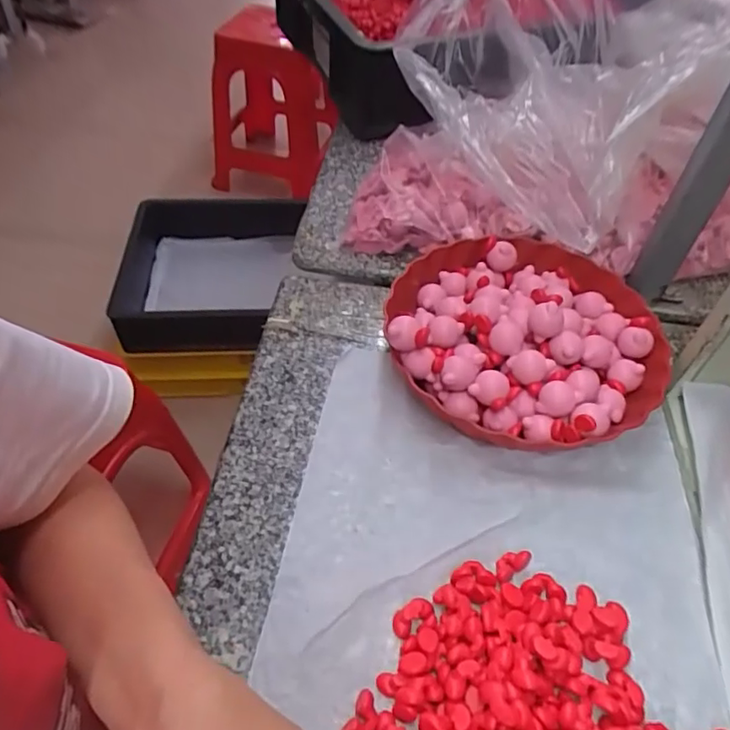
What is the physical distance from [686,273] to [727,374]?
6.86 inches

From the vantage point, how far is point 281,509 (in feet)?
1.43

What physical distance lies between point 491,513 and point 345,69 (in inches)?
24.98

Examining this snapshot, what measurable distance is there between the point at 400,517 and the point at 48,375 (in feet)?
0.88

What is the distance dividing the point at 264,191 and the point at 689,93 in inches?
63.78

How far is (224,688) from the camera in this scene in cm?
23.6

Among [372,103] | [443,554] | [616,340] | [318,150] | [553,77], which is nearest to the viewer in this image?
[443,554]

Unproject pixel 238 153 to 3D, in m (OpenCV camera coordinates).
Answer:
(-0.437, -0.733, 1.968)

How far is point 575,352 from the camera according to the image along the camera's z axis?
1.586 feet

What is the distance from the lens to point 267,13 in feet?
5.72

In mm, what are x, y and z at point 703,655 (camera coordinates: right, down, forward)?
(230, 197, 385)

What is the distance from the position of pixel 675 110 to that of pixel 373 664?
0.62 m

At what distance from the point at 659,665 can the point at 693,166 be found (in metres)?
0.40

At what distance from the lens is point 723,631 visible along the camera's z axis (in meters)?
0.39

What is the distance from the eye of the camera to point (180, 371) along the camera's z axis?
4.403 ft

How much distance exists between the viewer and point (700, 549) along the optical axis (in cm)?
42.4

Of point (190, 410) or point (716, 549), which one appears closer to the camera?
point (716, 549)

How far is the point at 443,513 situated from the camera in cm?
44.0

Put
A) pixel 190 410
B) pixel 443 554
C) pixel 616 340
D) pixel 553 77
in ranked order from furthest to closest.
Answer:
pixel 190 410 > pixel 553 77 > pixel 616 340 > pixel 443 554

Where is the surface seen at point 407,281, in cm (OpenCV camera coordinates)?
(4.1, -7.9, 54.3)

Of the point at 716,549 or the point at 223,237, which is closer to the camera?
the point at 716,549

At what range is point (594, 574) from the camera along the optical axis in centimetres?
41.8

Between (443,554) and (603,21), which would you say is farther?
(603,21)
